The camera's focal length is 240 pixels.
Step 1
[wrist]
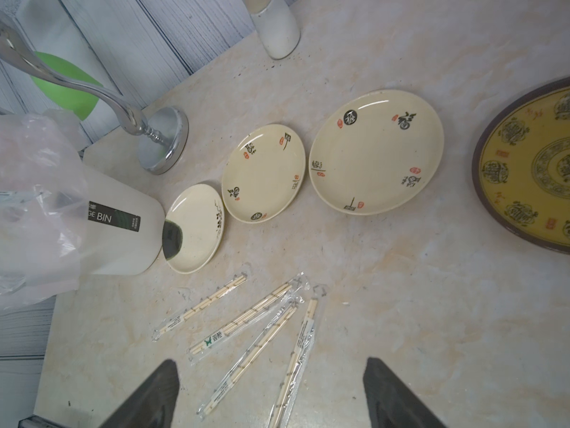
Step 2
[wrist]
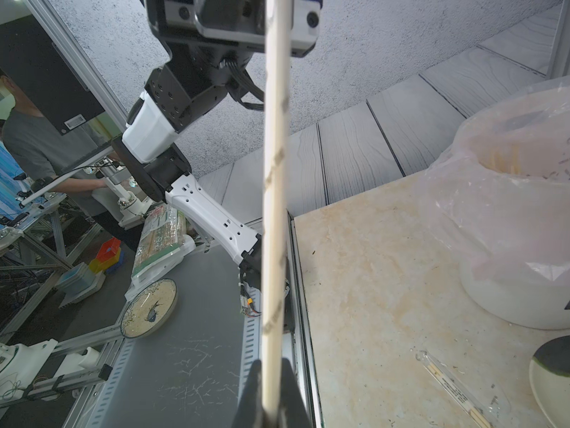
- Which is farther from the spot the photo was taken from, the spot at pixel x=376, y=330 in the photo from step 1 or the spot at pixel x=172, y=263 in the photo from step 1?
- The spot at pixel x=172, y=263 in the photo from step 1.
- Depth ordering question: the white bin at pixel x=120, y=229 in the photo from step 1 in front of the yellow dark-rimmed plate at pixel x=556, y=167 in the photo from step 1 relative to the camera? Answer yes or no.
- No.
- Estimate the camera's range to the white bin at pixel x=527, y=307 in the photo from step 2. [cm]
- 32.1cm.
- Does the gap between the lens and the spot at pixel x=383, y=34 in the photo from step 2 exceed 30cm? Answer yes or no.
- Yes.
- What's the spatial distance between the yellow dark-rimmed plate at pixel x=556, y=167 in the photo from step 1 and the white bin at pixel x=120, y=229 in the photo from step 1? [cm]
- 52.9cm.
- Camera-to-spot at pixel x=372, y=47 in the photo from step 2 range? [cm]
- 56.0cm.
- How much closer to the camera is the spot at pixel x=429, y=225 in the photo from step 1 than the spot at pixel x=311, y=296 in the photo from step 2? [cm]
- 24.8cm.
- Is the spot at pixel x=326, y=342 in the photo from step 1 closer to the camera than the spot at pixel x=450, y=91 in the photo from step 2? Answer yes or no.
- Yes.
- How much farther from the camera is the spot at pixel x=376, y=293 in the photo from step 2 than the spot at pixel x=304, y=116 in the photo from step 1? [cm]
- 8.7cm.
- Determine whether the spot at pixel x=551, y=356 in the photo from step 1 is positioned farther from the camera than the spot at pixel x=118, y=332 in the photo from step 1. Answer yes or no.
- No.
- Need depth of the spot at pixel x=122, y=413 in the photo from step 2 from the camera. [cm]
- 46.1cm.
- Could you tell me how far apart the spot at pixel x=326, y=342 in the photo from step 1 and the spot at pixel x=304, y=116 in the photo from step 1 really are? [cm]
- 29.6cm.
